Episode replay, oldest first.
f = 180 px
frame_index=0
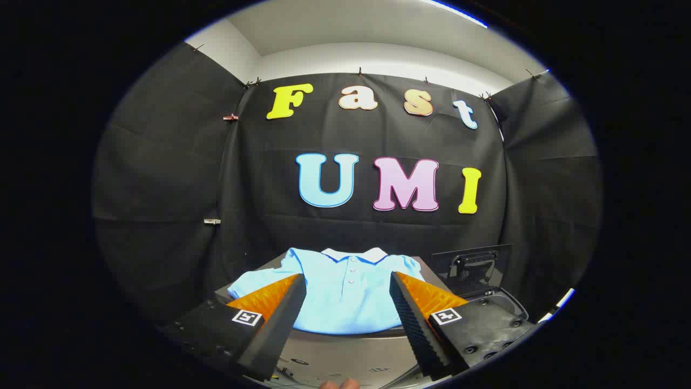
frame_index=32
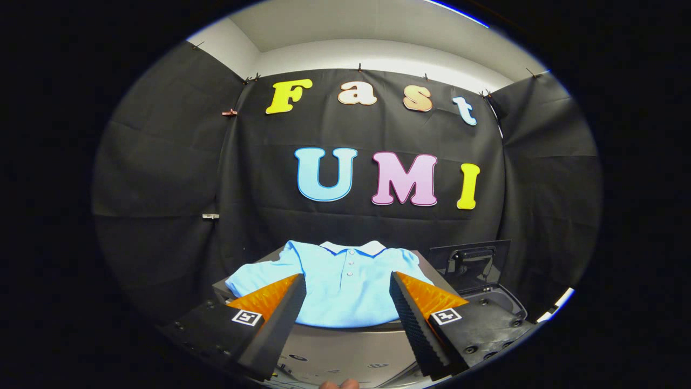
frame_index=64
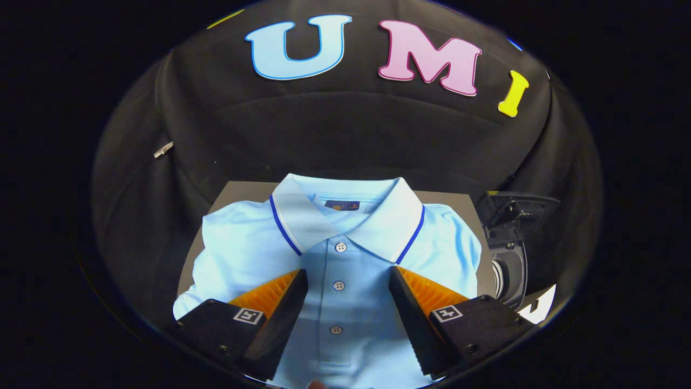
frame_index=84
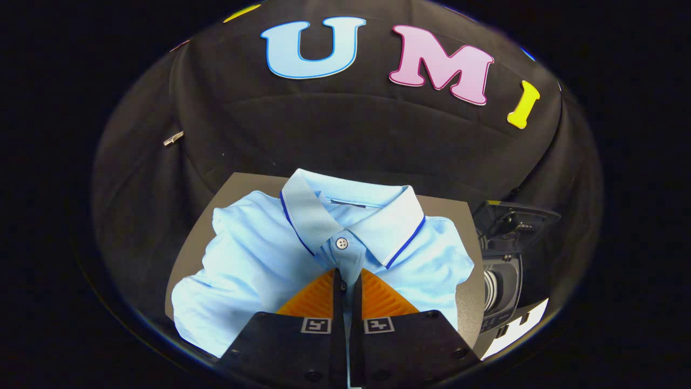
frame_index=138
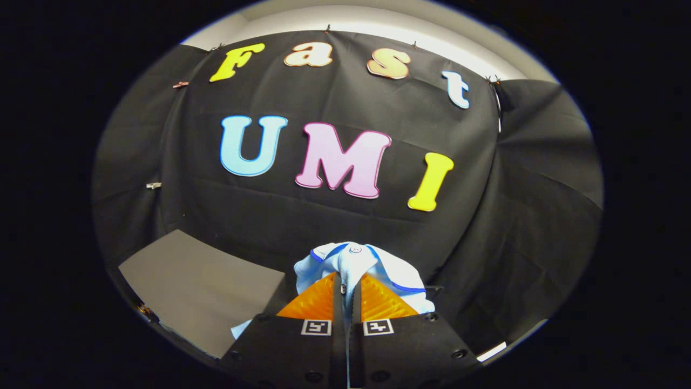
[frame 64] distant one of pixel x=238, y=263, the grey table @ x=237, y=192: The grey table @ x=237, y=192.
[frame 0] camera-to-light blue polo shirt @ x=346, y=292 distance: 0.238 meters.
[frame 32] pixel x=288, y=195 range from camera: 0.905 meters.
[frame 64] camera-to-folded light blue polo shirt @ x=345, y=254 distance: 0.146 meters.
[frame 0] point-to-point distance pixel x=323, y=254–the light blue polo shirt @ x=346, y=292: 0.168 meters.
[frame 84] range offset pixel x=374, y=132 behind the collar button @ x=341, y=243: 0.462 meters.
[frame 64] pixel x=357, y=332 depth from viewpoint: 0.101 meters.
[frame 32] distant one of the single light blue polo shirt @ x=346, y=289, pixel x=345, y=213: Pixel x=345, y=213.
